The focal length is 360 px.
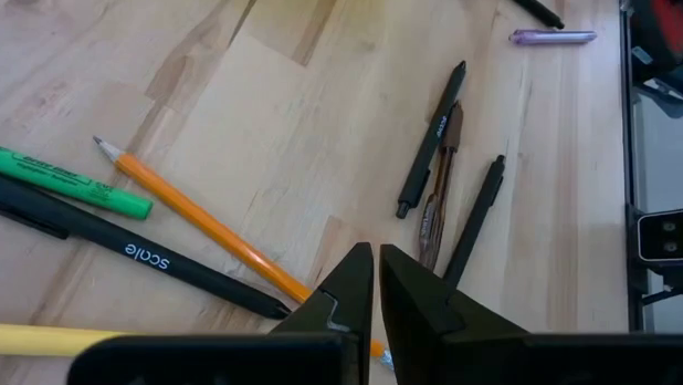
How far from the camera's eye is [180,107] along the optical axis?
181 millimetres

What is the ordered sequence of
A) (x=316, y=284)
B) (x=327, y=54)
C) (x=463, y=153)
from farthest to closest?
(x=463, y=153) > (x=327, y=54) > (x=316, y=284)

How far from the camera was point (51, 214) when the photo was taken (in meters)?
0.141

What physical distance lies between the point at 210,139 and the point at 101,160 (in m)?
0.049

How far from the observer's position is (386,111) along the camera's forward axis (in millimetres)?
238

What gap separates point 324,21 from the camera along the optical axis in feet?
0.771

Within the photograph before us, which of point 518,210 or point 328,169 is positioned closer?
point 328,169

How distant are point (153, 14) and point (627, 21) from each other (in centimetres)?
53.8

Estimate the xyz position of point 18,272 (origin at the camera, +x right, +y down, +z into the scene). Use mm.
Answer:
(-125, 31, 138)

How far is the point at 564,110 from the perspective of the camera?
331mm

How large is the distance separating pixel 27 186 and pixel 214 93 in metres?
0.091

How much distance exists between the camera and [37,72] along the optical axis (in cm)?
15.8

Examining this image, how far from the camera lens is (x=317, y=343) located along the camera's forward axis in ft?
0.113

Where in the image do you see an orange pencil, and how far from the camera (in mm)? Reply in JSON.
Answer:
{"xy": [198, 215], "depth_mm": 166}

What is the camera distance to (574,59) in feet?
1.189

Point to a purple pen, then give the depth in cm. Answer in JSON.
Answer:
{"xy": [552, 38], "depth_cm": 34.6}

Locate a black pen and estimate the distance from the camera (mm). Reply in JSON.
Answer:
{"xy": [153, 253], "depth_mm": 150}

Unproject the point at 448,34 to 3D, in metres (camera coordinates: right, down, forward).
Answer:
(0.085, -0.126, 0.285)

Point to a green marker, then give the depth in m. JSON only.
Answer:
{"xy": [64, 183], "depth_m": 0.144}

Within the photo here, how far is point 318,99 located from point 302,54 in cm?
3.0

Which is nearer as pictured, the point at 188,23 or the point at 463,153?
the point at 188,23
